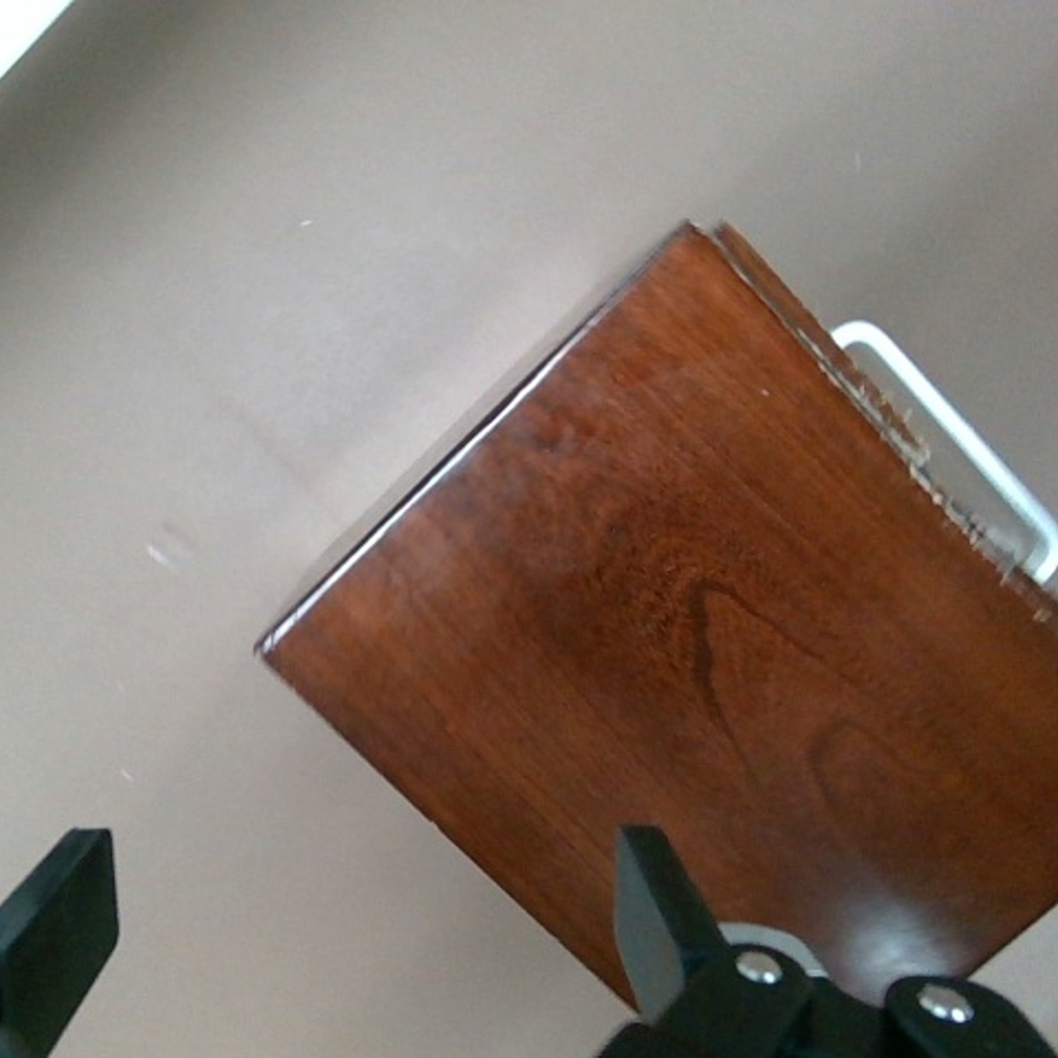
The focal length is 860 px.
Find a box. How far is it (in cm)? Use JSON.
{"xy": [699, 664], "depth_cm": 37.1}
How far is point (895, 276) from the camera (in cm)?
54.9
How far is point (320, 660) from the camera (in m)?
0.371
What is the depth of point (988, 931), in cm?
39.0
